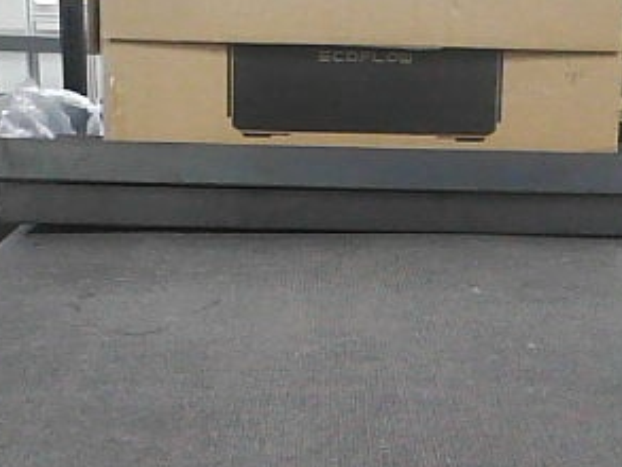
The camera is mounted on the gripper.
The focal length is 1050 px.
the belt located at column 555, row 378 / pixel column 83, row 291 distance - 35.4 cm.
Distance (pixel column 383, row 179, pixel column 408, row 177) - 2.2 cm.
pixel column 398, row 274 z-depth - 81.5 cm.
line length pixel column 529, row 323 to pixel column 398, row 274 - 13.3 cm.
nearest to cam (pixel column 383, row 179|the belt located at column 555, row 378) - The belt located at column 555, row 378.
